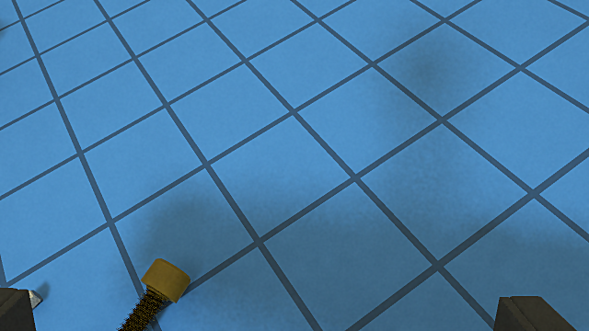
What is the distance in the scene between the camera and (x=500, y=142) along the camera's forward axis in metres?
0.179

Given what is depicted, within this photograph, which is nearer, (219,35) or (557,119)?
(557,119)

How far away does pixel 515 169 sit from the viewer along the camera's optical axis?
17.1 centimetres

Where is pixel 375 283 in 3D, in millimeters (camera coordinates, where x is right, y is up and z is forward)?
(29, -42, 154)

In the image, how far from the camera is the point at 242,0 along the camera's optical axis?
26.3cm

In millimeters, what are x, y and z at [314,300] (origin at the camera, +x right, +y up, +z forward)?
(7, -48, 154)

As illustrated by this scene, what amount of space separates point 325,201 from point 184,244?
0.060m

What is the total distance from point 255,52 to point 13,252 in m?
0.148

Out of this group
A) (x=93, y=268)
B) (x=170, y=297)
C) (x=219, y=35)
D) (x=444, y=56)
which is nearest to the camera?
(x=170, y=297)

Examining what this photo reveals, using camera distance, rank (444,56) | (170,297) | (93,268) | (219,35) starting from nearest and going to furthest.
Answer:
(170,297) → (93,268) → (444,56) → (219,35)

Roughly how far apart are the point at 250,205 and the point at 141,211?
0.160 ft

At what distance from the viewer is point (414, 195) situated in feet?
0.563

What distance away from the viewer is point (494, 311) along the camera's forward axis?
0.143 meters

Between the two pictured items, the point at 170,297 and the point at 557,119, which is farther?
the point at 557,119

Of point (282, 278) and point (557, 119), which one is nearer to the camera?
point (282, 278)

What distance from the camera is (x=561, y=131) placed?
0.581 feet

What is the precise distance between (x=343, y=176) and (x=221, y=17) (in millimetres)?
136

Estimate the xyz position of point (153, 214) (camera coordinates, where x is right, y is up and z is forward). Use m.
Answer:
(-0.061, -0.021, 0.186)

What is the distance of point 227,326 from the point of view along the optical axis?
6.06 inches

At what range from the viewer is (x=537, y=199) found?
0.163 metres

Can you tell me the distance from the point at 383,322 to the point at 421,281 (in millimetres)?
20

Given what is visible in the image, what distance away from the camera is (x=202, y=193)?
18.8 centimetres

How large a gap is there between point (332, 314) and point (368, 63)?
0.124 m
